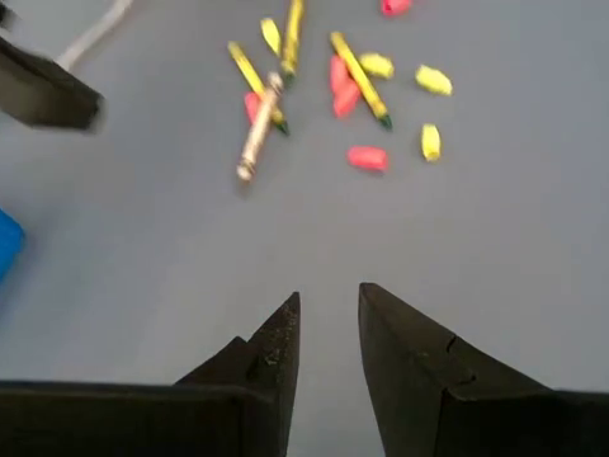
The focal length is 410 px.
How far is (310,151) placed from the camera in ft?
0.966

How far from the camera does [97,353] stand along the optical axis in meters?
0.258

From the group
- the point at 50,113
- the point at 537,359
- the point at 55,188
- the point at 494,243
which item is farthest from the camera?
the point at 55,188

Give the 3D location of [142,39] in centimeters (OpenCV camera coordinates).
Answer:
(-13.3, -15.5, 33.0)

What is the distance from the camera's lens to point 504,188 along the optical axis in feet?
0.925

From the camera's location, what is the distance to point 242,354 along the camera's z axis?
6.6cm

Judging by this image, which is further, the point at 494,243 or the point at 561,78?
the point at 561,78

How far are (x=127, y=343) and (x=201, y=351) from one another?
0.049 m

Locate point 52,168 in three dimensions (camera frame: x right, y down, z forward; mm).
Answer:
(-190, -46, 298)

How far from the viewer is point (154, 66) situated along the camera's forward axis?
12.67 inches

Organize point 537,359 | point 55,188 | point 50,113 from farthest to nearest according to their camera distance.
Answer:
point 55,188 > point 537,359 > point 50,113

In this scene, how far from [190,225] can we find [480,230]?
19.3cm

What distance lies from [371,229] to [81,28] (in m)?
0.294

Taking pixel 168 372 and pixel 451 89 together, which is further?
pixel 451 89

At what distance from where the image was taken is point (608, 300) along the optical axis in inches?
10.20

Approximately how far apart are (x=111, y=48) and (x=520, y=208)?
33.4 cm

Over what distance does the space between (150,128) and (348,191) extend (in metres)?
0.156

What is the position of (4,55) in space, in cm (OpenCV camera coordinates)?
(-12.2, -7.0, 15.9)

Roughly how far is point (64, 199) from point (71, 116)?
5.23 inches

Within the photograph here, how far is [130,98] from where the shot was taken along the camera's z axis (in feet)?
1.029

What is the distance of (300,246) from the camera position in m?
0.274

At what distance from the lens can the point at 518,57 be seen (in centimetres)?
31.1

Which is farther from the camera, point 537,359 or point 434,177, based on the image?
point 434,177
